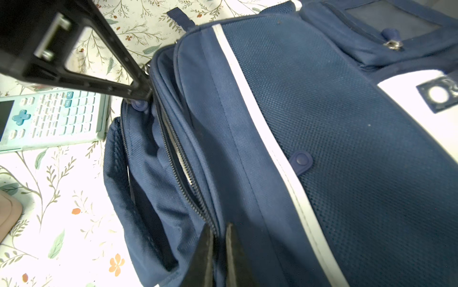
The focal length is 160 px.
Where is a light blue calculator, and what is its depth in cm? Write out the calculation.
Position in the image: (56, 118)
Endpoints: (50, 91), (57, 145)
Span in the image = √((57 - 50)² + (145 - 91)²) = 54 px
Real span ≈ 7.9 cm
Depth = focal length × real span / span in the image = 160 × 7.9 / 54 = 23.4 cm
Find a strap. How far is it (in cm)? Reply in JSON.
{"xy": [175, 13], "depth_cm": 30.3}
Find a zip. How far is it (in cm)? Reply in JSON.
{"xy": [356, 30], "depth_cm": 18.0}
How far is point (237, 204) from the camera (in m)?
0.10
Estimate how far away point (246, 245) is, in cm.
9.1
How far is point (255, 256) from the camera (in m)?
0.09
